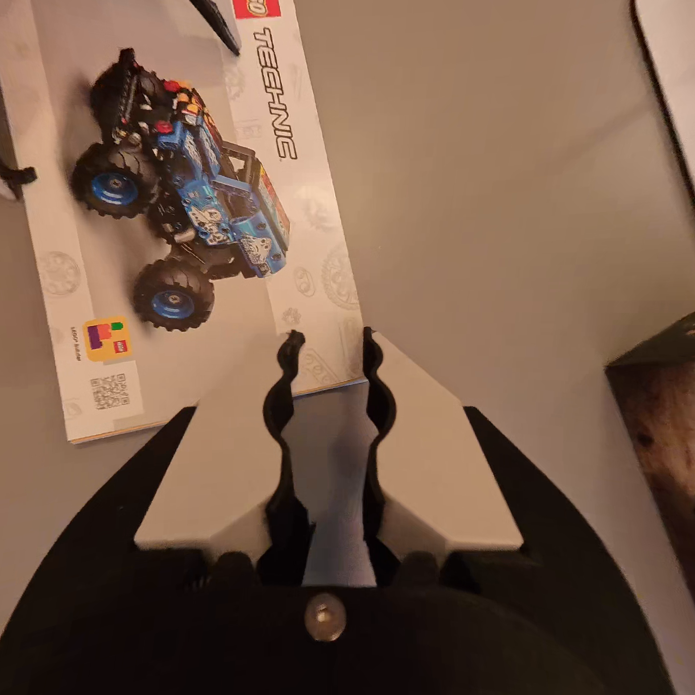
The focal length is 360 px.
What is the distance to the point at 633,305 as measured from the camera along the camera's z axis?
0.191 meters

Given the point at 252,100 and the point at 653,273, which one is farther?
the point at 653,273

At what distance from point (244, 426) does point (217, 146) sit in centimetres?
13.5

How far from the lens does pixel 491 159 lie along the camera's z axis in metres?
0.185

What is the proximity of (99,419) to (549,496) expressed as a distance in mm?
157

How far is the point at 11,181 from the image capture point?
0.139 metres

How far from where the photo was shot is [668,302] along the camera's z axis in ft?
0.640

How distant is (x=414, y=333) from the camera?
0.169 meters

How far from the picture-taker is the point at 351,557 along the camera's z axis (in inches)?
6.02

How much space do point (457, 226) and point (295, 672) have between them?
177 mm

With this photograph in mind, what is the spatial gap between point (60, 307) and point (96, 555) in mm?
126

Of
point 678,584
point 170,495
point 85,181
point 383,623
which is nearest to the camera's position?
point 383,623

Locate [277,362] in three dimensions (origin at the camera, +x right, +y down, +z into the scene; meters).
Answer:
(-0.022, 0.005, 0.110)

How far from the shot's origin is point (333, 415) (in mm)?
158

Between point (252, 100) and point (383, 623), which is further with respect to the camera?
point (252, 100)

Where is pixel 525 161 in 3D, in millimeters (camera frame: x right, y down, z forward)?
(86, -90, 188)

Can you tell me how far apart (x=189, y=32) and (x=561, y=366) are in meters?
0.229

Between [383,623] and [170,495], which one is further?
[170,495]

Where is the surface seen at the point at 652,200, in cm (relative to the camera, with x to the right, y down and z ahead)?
(15.6, -7.4, 19.9)

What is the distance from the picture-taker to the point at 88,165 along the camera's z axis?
15.0 cm

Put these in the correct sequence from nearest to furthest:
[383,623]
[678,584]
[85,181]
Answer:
[383,623] < [85,181] < [678,584]

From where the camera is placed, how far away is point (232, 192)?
160mm

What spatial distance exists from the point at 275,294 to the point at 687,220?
217 millimetres
